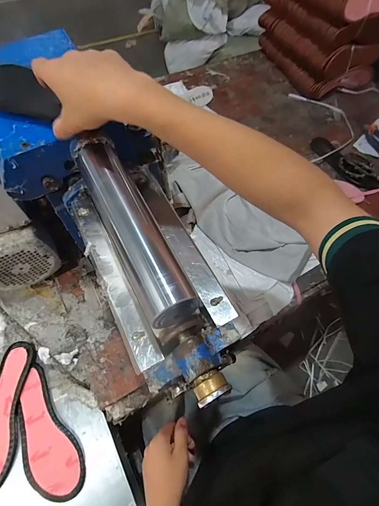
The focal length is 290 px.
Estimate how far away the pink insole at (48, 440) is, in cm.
49.3
